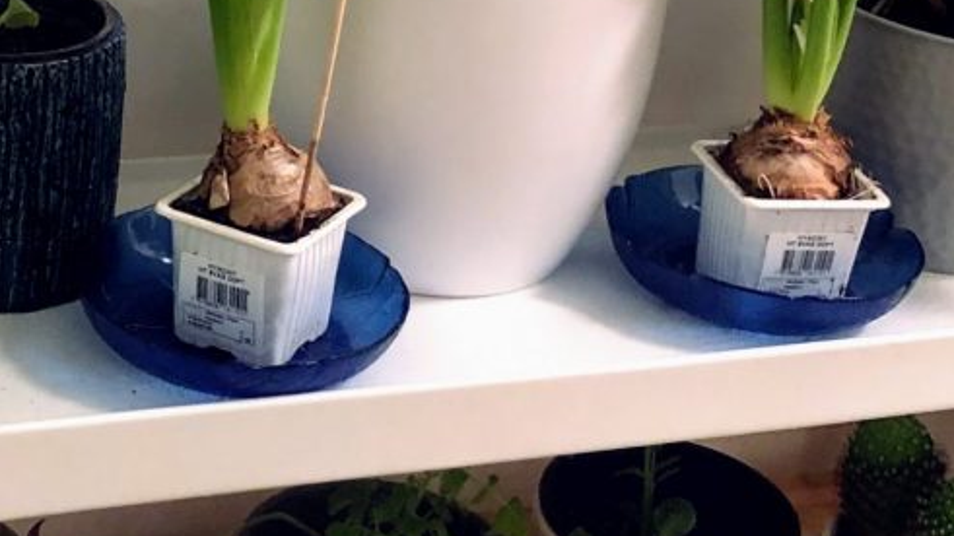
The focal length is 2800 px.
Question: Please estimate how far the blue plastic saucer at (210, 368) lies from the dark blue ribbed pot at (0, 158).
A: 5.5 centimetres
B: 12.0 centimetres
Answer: B: 12.0 centimetres

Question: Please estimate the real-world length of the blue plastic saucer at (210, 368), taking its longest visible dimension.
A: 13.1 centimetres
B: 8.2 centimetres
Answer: A: 13.1 centimetres

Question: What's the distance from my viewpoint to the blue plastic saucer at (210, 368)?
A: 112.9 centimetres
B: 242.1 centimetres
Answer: A: 112.9 centimetres

